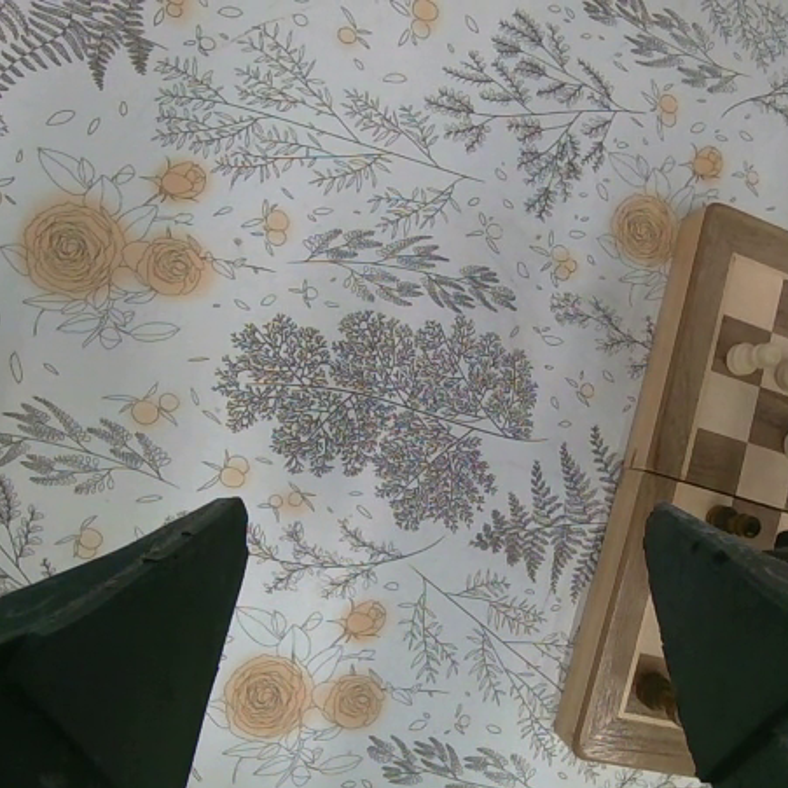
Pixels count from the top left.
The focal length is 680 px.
(1) If you counted objects on each side of the photo's vertical midline, which side's count, left or right, would leave out the board at 748,280?
Solution: left
(2) Suppose the image is mirrored so that its left and right trade places. Is the board at 748,280 then on the right or left side?
Solution: left
(3) Want the pale pawn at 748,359 closer to the image centre? Push it from which side, right or left?
Solution: right
(4) If you kept only the pixel columns with index above width / 2, would the pale pawn still be visible?
Solution: yes
